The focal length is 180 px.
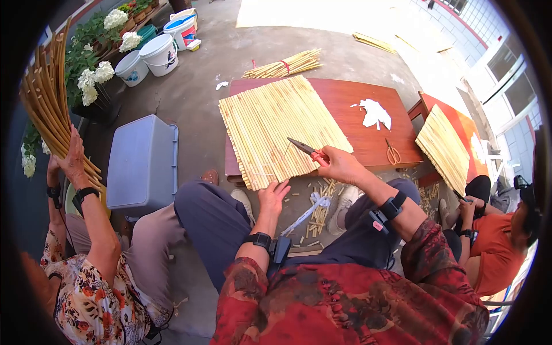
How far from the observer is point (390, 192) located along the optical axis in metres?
0.29

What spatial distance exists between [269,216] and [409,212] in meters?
0.33

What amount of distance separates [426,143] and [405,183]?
0.45 metres

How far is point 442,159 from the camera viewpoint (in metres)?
0.56

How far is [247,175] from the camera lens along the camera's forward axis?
53.9 centimetres

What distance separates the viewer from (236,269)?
11.99 inches

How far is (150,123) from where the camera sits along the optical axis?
25.08 inches

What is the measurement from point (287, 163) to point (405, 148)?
1.891 ft

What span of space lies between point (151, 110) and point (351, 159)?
1.16 metres

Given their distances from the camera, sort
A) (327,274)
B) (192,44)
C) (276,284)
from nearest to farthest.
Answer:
(327,274) < (276,284) < (192,44)

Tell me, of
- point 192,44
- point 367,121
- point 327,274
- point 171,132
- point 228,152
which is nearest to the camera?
point 327,274

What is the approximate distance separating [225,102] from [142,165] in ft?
1.47

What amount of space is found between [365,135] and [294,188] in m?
0.39

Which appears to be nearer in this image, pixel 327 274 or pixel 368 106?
pixel 327 274

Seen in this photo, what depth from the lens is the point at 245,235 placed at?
0.40 metres

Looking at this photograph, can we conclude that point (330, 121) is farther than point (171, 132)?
No

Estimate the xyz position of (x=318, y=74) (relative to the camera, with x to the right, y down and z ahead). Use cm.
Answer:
(27.5, -63.5, 101.5)

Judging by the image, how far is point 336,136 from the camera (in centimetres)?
62.8

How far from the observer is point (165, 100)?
924mm

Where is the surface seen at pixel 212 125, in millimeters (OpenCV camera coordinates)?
(-335, -234, 860)

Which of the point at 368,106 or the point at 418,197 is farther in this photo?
the point at 368,106

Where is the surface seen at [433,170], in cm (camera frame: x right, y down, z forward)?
(102.6, -0.2, 81.5)

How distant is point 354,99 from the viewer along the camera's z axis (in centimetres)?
72.4
